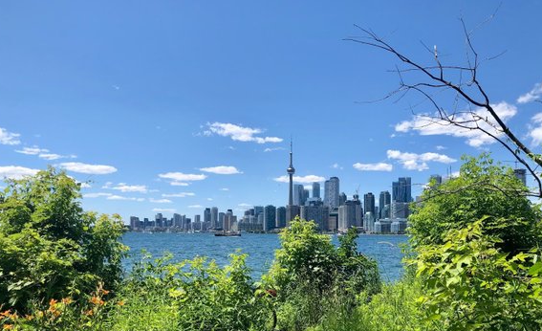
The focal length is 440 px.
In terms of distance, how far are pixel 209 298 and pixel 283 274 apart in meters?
4.01

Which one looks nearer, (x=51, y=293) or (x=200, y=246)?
(x=51, y=293)

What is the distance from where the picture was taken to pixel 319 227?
36.0 feet

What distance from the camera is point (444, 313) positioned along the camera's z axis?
3.32 meters

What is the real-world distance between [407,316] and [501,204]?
343 cm

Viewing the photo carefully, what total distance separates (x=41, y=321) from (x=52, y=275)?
1995 millimetres

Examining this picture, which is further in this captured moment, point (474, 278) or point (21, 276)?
point (21, 276)

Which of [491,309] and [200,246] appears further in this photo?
[200,246]

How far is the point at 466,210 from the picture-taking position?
308 inches

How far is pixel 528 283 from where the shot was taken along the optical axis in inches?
123

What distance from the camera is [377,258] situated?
34.2ft

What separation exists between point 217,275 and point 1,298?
2724mm

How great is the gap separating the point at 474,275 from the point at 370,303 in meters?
4.36

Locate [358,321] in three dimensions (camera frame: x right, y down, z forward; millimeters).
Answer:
(1155, 2054, 5775)

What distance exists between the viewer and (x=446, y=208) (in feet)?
26.9

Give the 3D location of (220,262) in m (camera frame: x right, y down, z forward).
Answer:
(-2.78, 5.34, 24.21)

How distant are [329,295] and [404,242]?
257cm

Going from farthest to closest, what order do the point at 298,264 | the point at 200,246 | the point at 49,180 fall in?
1. the point at 200,246
2. the point at 298,264
3. the point at 49,180

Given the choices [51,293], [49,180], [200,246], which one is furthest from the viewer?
[200,246]

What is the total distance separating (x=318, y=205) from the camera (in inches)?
1256

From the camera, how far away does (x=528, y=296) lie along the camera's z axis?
9.92 feet

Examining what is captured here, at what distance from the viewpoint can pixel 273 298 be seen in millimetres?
7306

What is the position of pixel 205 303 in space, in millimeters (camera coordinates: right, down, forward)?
(-798, 1697, 5403)
